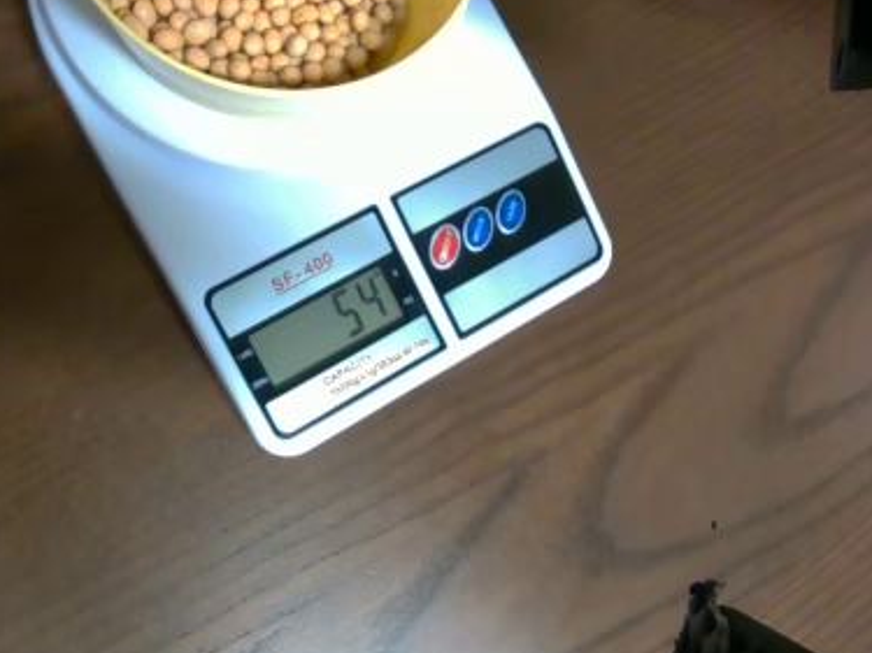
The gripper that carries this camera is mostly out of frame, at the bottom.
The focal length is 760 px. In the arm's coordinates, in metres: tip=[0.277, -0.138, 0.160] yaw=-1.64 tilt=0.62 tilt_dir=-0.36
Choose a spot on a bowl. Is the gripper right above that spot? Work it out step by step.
Bowl: pixel (245, 101)
Spot straight below the gripper: (227, 546)
Error right in the image ≈ -0.004 m
Error up in the image ≈ 0.126 m
Image right, in the arm's axes = (cos(yaw), sin(yaw)) = (cos(-1.64), sin(-1.64)) = (-0.069, -0.998)
Image up, in the arm's axes = (-sin(yaw), cos(yaw)) = (0.998, -0.069)
Move = error right · image right + error up · image up = -0.004 · (-0.069, -0.998) + 0.126 · (0.998, -0.069) = (0.126, -0.005) m
New position = tip + move = (0.277, -0.138) + (0.126, -0.005) = (0.403, -0.143) m
Distance to move = √(0.126² + (-0.005)²) = 0.126 m
Lined up (within 0.02 m)? 0.126 ≥ 0.02, so no
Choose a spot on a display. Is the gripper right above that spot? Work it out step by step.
Display: pixel (354, 310)
Spot straight below the gripper: (227, 546)
Error right in the image ≈ 0.039 m
Error up in the image ≈ 0.080 m
Image right, in the arm's axes = (cos(yaw), sin(yaw)) = (cos(-1.64), sin(-1.64)) = (-0.069, -0.998)
Image up, in the arm's axes = (-sin(yaw), cos(yaw)) = (0.998, -0.069)
Move = error right · image right + error up · image up = 0.039 · (-0.069, -0.998) + 0.080 · (0.998, -0.069) = (0.077, -0.044) m
New position = tip + move = (0.277, -0.138) + (0.077, -0.044) = (0.354, -0.182) m
Distance to move = √(0.077² + (-0.044)²) = 0.089 m
Lined up (within 0.02 m)? 0.089 ≥ 0.02, so no
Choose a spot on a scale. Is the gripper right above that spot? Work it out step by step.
Scale: pixel (370, 228)
Spot straight below the gripper: (227, 546)
Error right in the image ≈ 0.044 m
Error up in the image ≈ 0.107 m
Image right, in the arm's axes = (cos(yaw), sin(yaw)) = (cos(-1.64), sin(-1.64)) = (-0.069, -0.998)
Image up, in the arm's axes = (-sin(yaw), cos(yaw)) = (0.998, -0.069)
Move = error right · image right + error up · image up = 0.044 · (-0.069, -0.998) + 0.107 · (0.998, -0.069) = (0.104, -0.051) m
New position = tip + move = (0.277, -0.138) + (0.104, -0.051) = (0.381, -0.189) m
Distance to move = √(0.104² + (-0.051)²) = 0.116 m
Lined up (within 0.02 m)? 0.116 ≥ 0.02, so no
